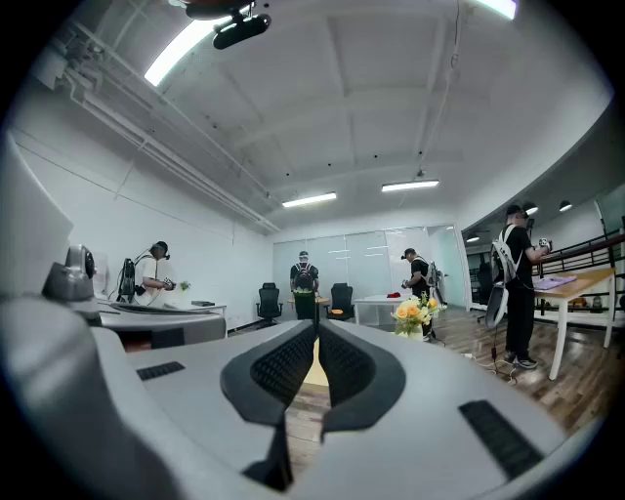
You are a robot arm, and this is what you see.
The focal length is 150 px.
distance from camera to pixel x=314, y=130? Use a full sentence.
The distance between the lens and pixel x=314, y=130 is 2.367 metres.

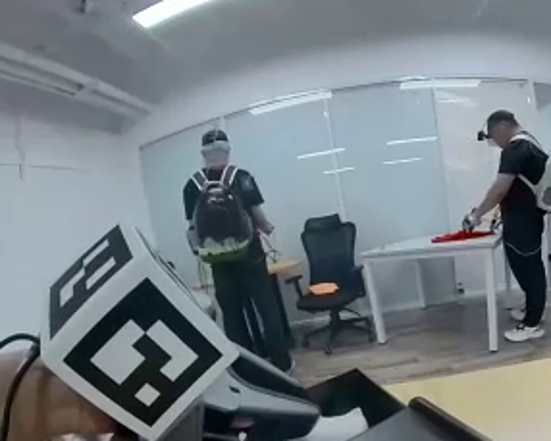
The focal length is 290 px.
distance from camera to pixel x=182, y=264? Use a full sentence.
The distance between the lens and pixel x=182, y=264 is 3.545 metres.

